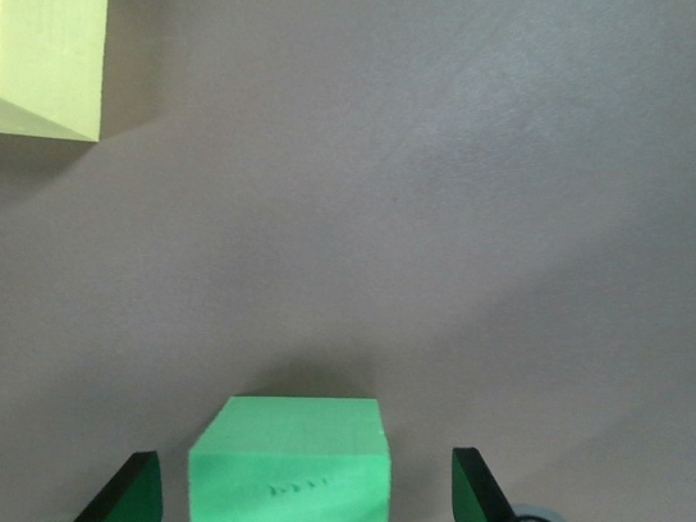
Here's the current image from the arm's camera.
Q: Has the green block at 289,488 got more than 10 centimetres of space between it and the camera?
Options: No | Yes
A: Yes
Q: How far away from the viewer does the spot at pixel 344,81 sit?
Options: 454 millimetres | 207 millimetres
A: 207 millimetres
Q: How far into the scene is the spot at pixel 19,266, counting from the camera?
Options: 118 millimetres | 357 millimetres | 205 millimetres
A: 205 millimetres
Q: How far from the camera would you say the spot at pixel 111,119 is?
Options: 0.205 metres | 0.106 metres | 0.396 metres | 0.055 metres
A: 0.205 metres
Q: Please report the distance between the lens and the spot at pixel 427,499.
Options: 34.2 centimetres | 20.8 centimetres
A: 20.8 centimetres
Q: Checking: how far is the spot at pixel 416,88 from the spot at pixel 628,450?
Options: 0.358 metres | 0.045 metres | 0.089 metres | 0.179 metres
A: 0.179 metres
